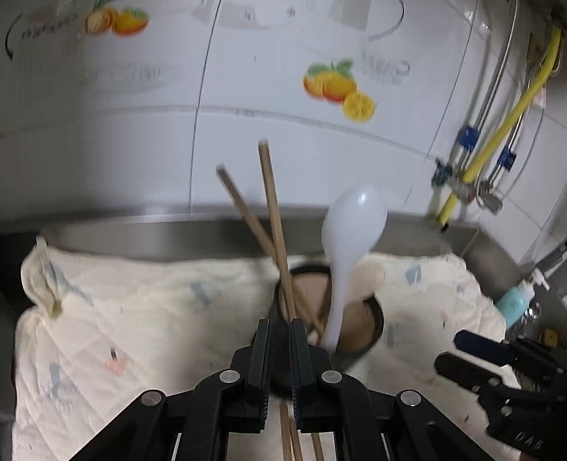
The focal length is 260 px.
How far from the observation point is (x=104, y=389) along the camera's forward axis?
17.7cm

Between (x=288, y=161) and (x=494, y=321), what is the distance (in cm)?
49.5

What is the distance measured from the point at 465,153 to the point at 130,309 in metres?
0.532

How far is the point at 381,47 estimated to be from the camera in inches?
8.93

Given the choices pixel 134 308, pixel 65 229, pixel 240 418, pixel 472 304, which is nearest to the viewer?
pixel 240 418

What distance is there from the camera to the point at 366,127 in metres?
0.293

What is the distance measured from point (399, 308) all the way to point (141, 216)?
39.1 cm

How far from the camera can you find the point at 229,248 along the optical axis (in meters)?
0.302

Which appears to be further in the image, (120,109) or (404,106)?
(404,106)

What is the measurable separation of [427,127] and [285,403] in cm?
40.5

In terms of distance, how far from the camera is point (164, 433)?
0.178 feet

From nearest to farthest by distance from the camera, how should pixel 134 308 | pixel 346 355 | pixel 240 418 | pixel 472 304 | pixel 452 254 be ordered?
pixel 240 418 → pixel 346 355 → pixel 134 308 → pixel 472 304 → pixel 452 254

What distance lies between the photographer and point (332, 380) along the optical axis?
7.5 cm

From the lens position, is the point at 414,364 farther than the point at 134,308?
Yes

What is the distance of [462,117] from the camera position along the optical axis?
0.321 m

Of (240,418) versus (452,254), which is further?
(452,254)

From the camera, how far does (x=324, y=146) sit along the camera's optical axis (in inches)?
11.57

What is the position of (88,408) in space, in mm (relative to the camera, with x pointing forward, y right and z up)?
(154, -196, -169)

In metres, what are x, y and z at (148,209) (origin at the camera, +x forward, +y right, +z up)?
(0.255, -0.147, 0.026)

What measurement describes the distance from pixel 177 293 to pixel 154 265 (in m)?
0.049

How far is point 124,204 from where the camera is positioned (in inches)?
9.81

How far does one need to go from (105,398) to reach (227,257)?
0.726 feet

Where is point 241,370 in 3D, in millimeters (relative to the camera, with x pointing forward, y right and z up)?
(85, -16, -51)
